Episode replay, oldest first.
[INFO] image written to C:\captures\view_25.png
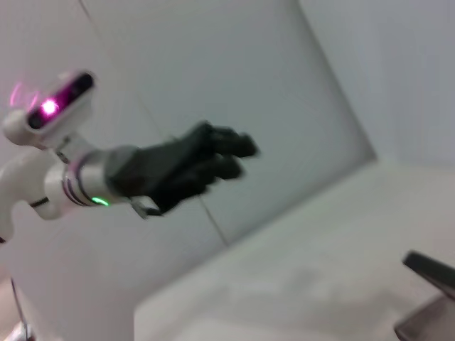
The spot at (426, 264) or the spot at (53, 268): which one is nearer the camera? The spot at (426, 264).
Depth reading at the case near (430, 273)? Approximately 0.381m.
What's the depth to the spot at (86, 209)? Approximately 0.793m.
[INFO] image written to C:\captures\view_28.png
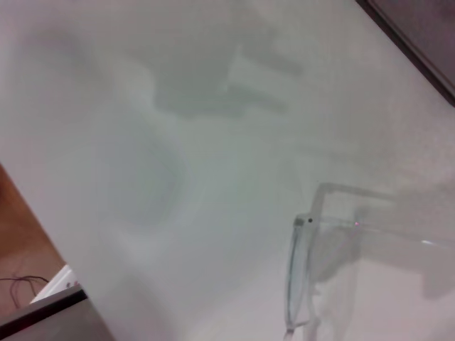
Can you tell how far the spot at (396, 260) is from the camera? Approximately 0.268m.
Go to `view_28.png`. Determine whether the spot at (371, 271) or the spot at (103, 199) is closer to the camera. The spot at (371, 271).
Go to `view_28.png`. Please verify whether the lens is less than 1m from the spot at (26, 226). No.
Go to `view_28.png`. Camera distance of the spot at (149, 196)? Approximately 0.317m.
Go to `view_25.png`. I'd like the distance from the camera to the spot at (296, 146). Approximately 0.852m.
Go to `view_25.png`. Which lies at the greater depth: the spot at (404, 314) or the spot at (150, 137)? The spot at (150, 137).
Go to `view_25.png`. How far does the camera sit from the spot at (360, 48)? Approximately 0.751m.
